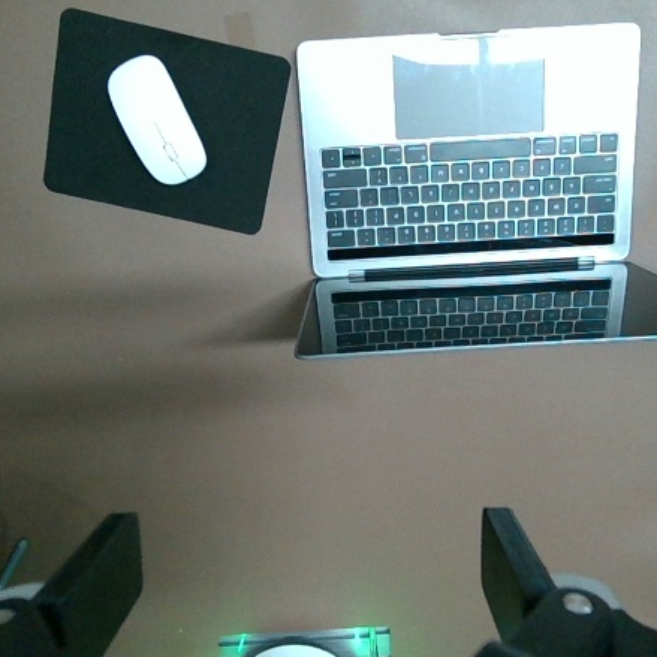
(1) Which ways, and how much each, should the gripper shift so its fingertips land on the laptop? Report lengths in inches. Reply in plain English.
Solution: It's 4.7 inches to the right, 6.5 inches up and 15.0 inches forward.
